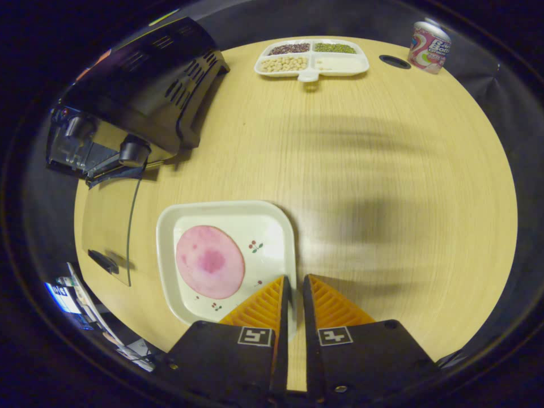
Q1. Along the viewing direction, how far away is the plate at (224, 258)?
A1. It's 6.0 inches away.

Q2. How far from the camera would you say the point at (429, 252) is?
A2. Maybe 4.2 inches.

Q3. Camera distance of the point at (284, 212)?
A3. About 5.8 inches.

